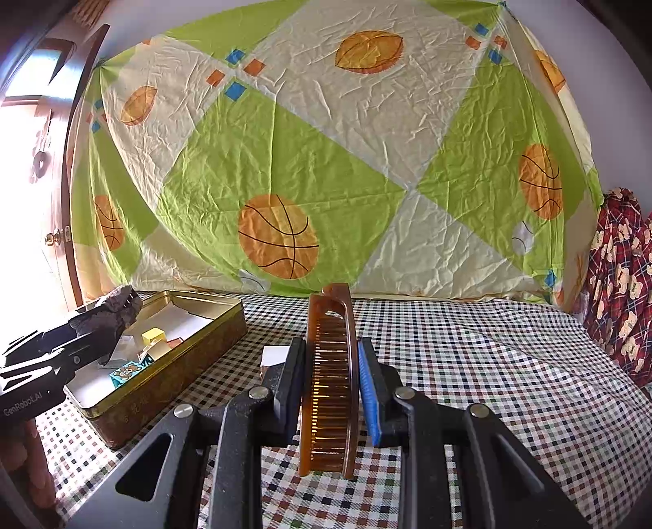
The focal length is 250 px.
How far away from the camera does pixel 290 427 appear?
0.229 feet

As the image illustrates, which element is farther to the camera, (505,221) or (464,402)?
(505,221)

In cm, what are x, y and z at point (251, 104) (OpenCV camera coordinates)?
(-14.7, -33.2, 37.2)

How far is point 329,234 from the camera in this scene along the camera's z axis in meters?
0.43

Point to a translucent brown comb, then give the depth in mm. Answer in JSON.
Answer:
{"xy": [330, 387], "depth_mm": 102}

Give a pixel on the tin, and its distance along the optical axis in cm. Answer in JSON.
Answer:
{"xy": [179, 358], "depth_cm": 22.7}

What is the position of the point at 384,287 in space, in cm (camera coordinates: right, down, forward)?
(10.1, 1.3, 45.5)

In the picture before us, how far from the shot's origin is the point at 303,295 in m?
0.49

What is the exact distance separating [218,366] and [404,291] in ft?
1.12

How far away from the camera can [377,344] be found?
331 millimetres

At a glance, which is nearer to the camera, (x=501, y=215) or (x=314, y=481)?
(x=314, y=481)

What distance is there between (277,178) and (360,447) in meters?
0.41

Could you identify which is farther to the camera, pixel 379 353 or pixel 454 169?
pixel 454 169

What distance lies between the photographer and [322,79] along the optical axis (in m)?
0.35

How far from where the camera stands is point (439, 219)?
0.40m

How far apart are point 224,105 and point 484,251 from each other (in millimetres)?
577

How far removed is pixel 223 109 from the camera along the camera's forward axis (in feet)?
1.23

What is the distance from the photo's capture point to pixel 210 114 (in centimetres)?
38.0

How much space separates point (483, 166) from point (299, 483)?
520 mm
